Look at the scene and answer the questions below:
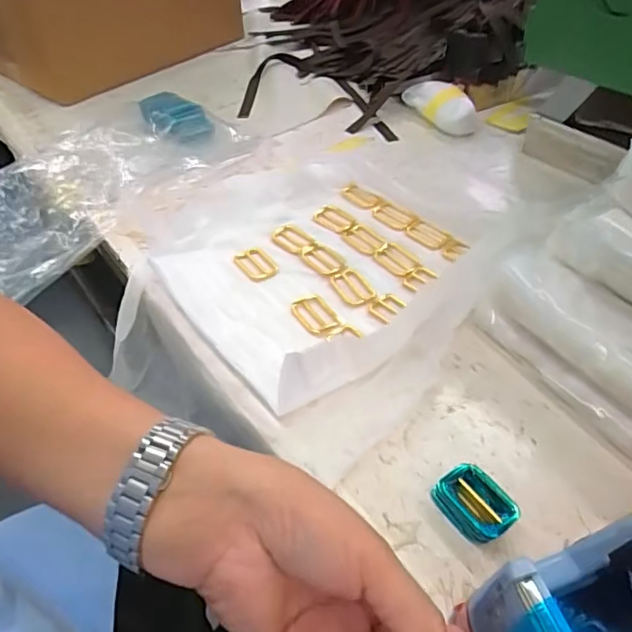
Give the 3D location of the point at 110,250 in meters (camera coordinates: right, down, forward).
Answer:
(-0.213, -0.068, 0.546)

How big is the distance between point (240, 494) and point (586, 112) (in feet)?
1.833

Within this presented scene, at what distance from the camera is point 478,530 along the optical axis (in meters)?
0.316

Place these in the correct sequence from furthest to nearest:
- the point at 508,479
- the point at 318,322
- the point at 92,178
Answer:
the point at 92,178, the point at 318,322, the point at 508,479

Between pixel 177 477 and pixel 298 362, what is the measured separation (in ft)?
0.445

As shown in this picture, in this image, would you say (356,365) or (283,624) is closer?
(283,624)

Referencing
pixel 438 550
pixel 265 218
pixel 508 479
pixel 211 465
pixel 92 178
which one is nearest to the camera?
pixel 211 465

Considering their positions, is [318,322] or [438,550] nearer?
[438,550]

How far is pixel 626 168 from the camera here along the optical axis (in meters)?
0.339

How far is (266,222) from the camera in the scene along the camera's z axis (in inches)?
22.04

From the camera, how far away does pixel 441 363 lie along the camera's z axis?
422 millimetres

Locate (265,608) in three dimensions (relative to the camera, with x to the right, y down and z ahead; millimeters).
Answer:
(-23, 133, 239)

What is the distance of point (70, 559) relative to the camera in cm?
39.0

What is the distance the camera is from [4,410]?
271 mm

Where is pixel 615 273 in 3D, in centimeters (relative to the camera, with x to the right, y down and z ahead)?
(21.3, -3.0, 37.5)

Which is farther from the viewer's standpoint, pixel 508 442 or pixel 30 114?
pixel 30 114

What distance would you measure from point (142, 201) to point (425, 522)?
446 millimetres

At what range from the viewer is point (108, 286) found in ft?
3.929

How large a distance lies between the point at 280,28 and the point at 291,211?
63.2 cm

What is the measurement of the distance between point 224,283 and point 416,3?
27.74 inches

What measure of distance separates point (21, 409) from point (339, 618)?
19.2cm

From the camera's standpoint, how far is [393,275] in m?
0.498

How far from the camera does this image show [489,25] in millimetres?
708
